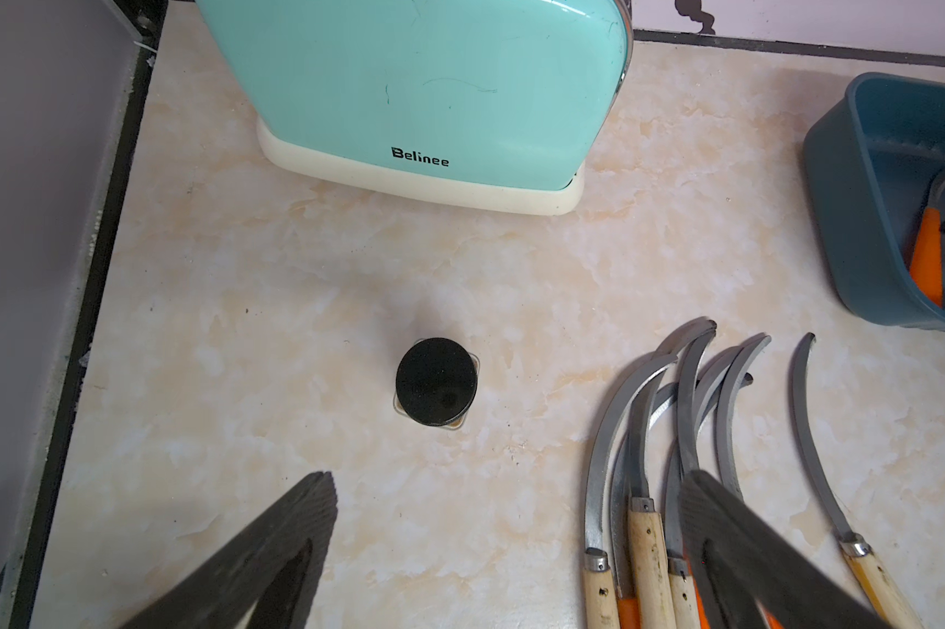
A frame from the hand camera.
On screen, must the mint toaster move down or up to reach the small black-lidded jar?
down
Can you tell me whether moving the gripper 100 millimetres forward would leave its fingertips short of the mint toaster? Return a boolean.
True
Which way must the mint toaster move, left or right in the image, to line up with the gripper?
right
